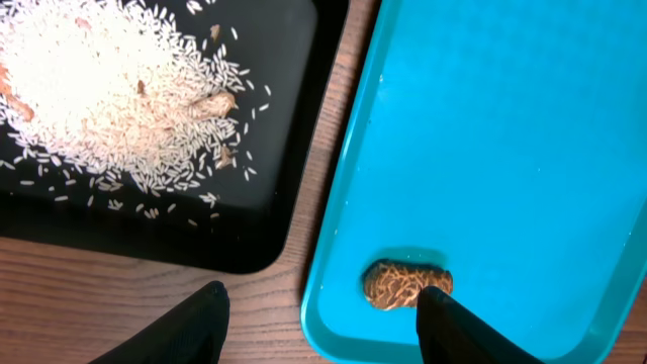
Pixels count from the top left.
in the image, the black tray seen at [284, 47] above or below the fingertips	above
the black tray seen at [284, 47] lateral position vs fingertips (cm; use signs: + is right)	-2.5
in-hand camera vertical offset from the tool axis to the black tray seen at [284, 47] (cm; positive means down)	-5.8
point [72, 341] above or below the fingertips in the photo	below
